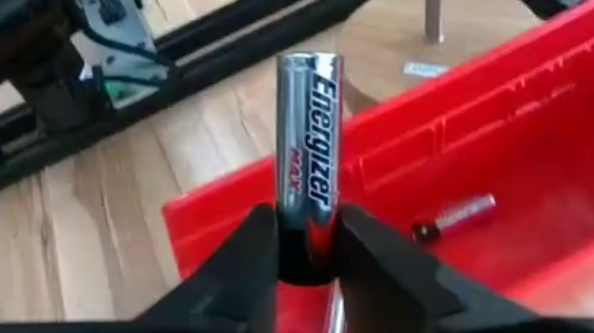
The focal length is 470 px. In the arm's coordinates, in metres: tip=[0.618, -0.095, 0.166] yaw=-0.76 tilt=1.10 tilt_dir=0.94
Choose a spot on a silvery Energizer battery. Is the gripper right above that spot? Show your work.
Silvery Energizer battery: at (306, 150)
Spot straight below the gripper: (316, 226)
Offset right in the image ≈ 0.002 m
Offset up in the image ≈ 0.006 m
Image right, in the arm's axes = (cos(yaw), sin(yaw)) = (cos(-0.76), sin(-0.76)) = (0.725, -0.689)
Image up, in the arm's axes = (-sin(yaw), cos(yaw)) = (0.689, 0.725)
Move = offset right × image right + offset up × image up = 0.002 × (0.725, -0.689) + 0.006 × (0.689, 0.725) = (0.006, 0.003) m
New position = tip + move = (0.618, -0.095) + (0.006, 0.003) = (0.624, -0.092) m
Length of the move = √(0.006² + 0.003²) = 0.007 m
Lined up (within 0.02 m)? 0.007 < 0.02, so yes
